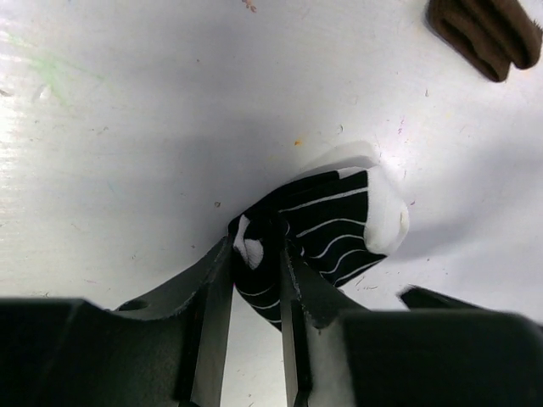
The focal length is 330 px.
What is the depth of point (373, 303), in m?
0.24
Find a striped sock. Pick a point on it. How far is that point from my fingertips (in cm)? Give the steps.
Where the fingertips would meet: pixel (257, 245), depth ≈ 14.9 cm
Striped sock: pixel (339, 222), depth ≈ 15.5 cm
Forward = object depth - fingertip depth = 15.5 - 14.9 = 0.6 cm
Right of the fingertips ≈ 3.8 cm
Down from the fingertips ≈ -1.0 cm
Distance = √(forward² + right² + down²) = √(0.6² + 3.8² + (-1.0)²) = 4.0 cm
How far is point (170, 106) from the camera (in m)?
0.12
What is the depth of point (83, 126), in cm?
10.6
